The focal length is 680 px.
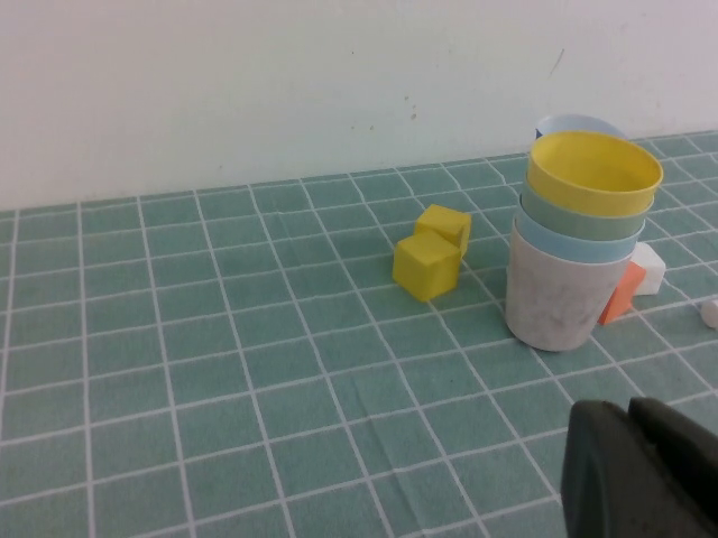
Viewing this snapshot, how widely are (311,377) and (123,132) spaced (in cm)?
28.1

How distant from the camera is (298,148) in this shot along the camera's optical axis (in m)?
0.633

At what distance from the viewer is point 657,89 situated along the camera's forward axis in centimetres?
73.2

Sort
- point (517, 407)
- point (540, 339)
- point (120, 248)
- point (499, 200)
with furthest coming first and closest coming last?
point (499, 200) > point (120, 248) > point (540, 339) > point (517, 407)

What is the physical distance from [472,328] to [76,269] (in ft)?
0.978

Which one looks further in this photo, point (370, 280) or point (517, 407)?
point (370, 280)

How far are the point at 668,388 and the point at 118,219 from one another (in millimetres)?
439

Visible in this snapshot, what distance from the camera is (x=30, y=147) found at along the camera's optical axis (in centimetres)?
55.3

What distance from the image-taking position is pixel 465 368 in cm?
45.4

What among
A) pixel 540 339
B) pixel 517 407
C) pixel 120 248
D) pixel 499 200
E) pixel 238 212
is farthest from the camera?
pixel 499 200

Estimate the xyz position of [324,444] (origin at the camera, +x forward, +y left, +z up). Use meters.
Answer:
(0.398, 0.021, -0.098)

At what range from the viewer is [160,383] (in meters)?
0.428

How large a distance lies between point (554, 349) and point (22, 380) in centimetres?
34.3

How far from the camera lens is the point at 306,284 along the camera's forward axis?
0.517 m

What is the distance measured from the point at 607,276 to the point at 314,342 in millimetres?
194

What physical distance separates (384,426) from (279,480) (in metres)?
0.071

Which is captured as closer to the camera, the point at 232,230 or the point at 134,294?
the point at 134,294

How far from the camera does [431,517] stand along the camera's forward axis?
36.3 cm

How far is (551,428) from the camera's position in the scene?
416mm

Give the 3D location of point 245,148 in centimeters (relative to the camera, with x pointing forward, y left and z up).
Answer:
(61.6, 10.4, 11.5)

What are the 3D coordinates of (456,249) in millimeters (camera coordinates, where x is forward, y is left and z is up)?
(502, -70, 20)

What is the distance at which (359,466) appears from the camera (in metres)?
0.386

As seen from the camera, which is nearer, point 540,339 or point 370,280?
point 540,339
